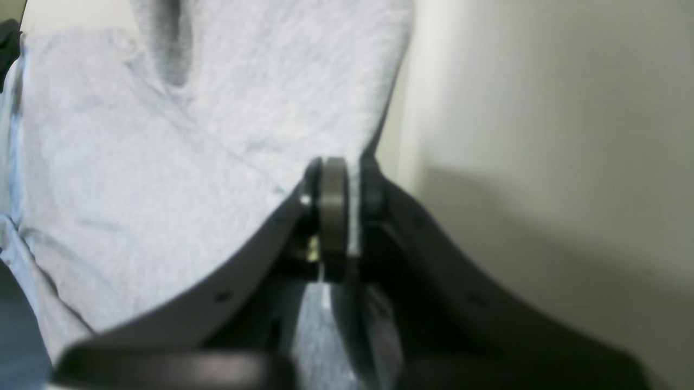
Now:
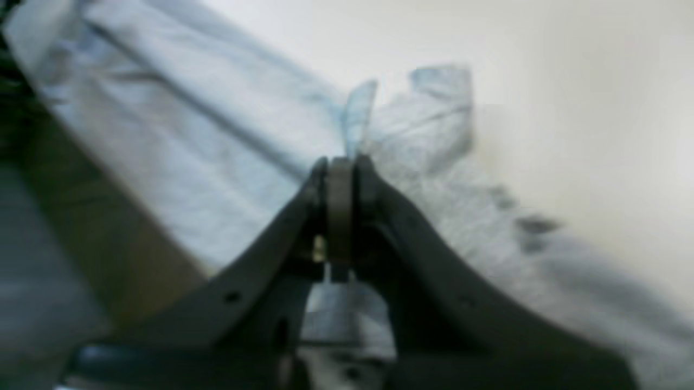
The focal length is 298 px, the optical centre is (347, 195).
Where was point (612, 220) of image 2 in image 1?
hidden
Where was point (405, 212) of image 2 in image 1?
on the gripper
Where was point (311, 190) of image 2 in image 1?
on the gripper
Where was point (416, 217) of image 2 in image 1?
on the gripper
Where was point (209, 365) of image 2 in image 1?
on the gripper
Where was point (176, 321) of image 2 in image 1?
on the gripper
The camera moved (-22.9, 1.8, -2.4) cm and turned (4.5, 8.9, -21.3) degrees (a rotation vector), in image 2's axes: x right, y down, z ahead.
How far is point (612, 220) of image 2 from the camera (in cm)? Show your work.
Match in image 1: hidden, so can't triangulate
Estimated depth: about 14.8 cm
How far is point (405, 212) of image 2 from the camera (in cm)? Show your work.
Match in image 1: it moves with the camera, so can't triangulate
Estimated depth: about 8.6 cm
